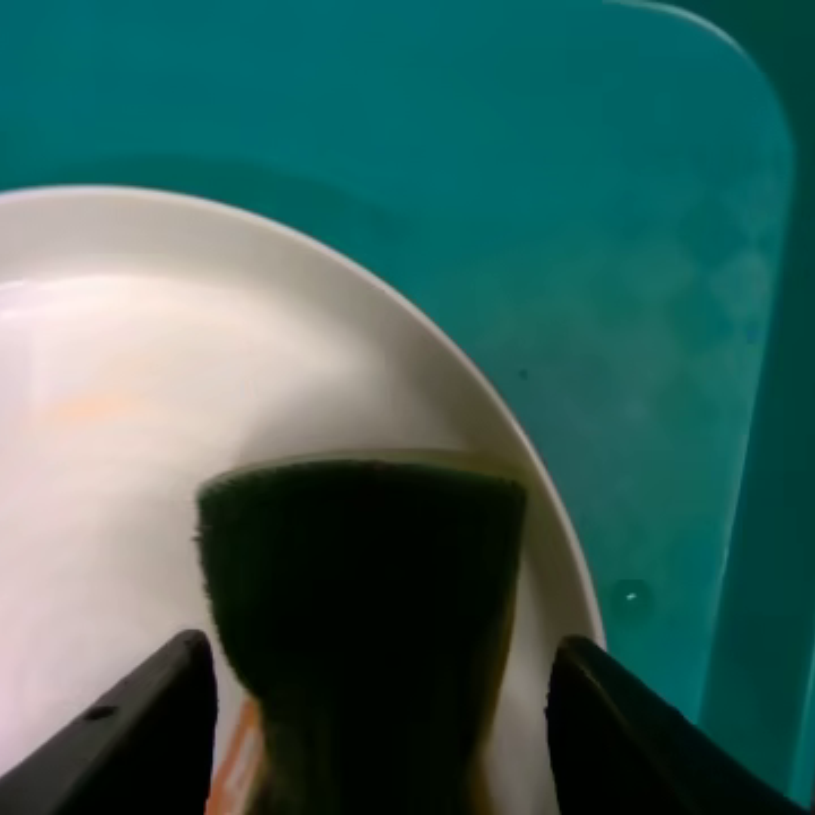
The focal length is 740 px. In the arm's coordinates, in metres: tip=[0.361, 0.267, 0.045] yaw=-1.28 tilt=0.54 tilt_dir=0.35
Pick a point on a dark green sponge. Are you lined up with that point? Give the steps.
Dark green sponge: at (365, 598)
Where the gripper would land: (387, 613)
Error right in the picture ≈ -0.005 m
Error up in the picture ≈ 0.002 m
Picture right, in the arm's axes = (cos(yaw), sin(yaw)) = (cos(-1.28), sin(-1.28)) = (0.287, -0.958)
Picture up, in the arm's axes = (-sin(yaw), cos(yaw)) = (0.958, 0.287)
Move = error right * picture right + error up * picture up = -0.005 * (0.287, -0.958) + 0.002 * (0.958, 0.287) = (0.000, 0.005) m
Target = tip + move = (0.361, 0.267) + (0.000, 0.005) = (0.361, 0.272) m
Length of the move = sqrt(0.000^2 + 0.005^2) = 0.005 m
Lined up (within 0.02 m)? 0.005 < 0.02, so yes
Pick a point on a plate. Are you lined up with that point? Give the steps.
Plate: at (3, 456)
Where the gripper would land: (387, 613)
Error right in the picture ≈ -0.079 m
Error up in the picture ≈ 0.030 m
Picture right, in the arm's axes = (cos(yaw), sin(yaw)) = (cos(-1.28), sin(-1.28)) = (0.287, -0.958)
Picture up, in the arm's axes = (-sin(yaw), cos(yaw)) = (0.958, 0.287)
Move = error right * picture right + error up * picture up = -0.079 * (0.287, -0.958) + 0.030 * (0.958, 0.287) = (0.006, 0.084) m
Target = tip + move = (0.361, 0.267) + (0.006, 0.084) = (0.367, 0.351) m
Length of the move = sqrt(0.006^2 + 0.084^2) = 0.084 m
Lined up (within 0.02 m)? 0.084 >= 0.02, so no
